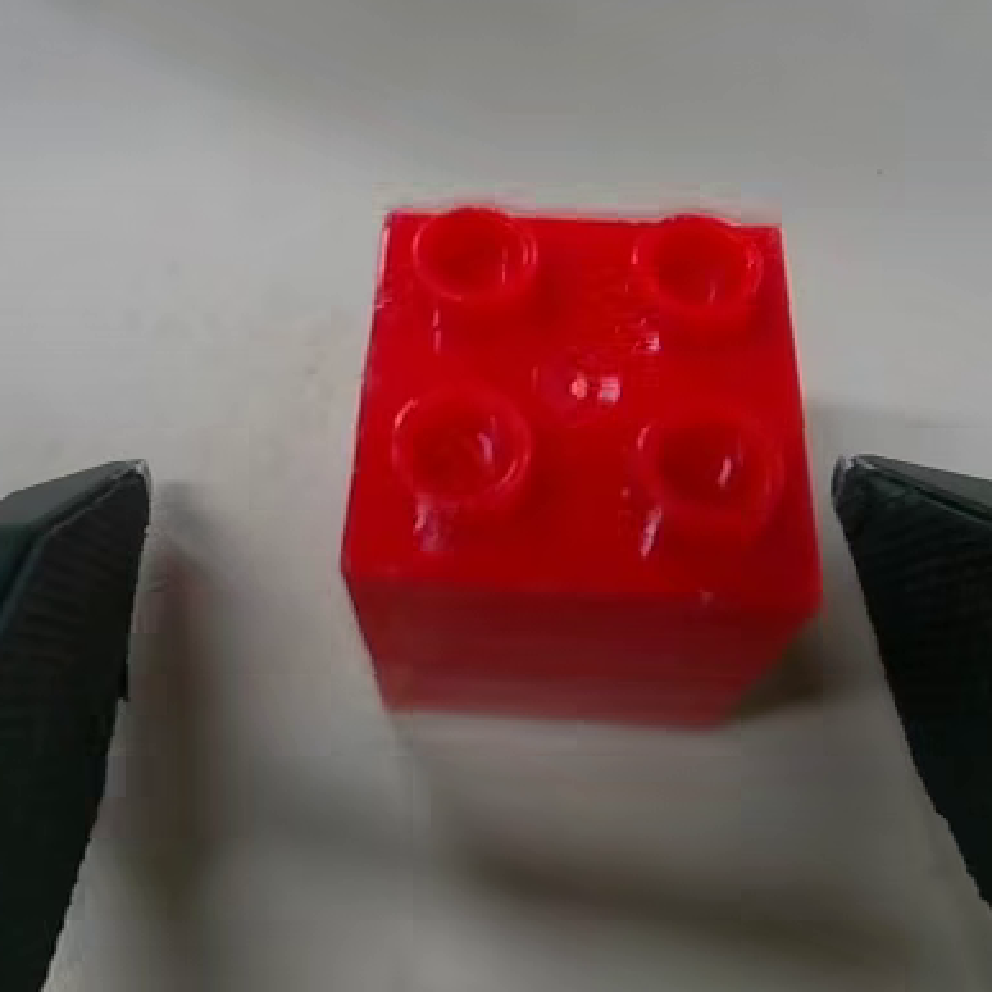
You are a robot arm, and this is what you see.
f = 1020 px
1. Before I do anything, I need to know how wide the red cube located at (580, 503) is. Report lengths in meters.
0.034
